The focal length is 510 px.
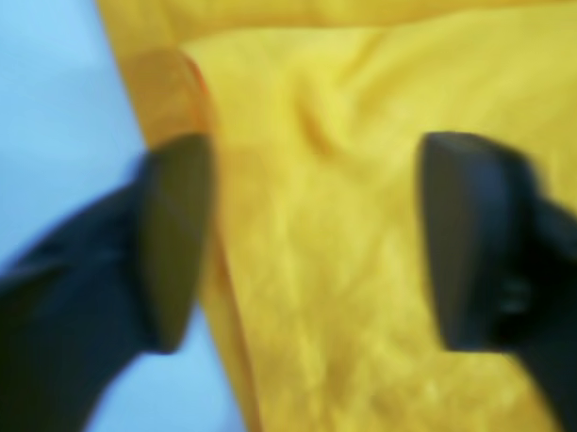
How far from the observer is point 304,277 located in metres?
0.18

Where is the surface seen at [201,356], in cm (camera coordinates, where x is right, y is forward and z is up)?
(-3.1, 19.1, -5.1)

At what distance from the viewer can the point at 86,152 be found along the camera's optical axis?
0.19 m

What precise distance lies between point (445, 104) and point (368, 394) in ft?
0.34

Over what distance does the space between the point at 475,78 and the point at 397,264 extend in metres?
0.07

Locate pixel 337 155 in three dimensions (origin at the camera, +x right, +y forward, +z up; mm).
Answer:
(17, 174, 21)

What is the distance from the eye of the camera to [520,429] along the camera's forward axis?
0.572 feet

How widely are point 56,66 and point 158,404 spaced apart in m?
0.13

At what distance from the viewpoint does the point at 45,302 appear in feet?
0.24

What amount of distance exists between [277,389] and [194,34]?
0.13 meters

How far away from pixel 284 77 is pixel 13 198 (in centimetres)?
10.8

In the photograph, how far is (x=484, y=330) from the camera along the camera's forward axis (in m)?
0.09

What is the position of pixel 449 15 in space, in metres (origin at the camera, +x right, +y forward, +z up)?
(0.053, 0.163, 0.066)

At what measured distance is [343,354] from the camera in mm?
181

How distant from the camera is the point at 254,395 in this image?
18.9 cm

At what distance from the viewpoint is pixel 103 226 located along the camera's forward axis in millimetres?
88

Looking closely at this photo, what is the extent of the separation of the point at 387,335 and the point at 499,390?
43 mm

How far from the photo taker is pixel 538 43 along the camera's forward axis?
160 millimetres
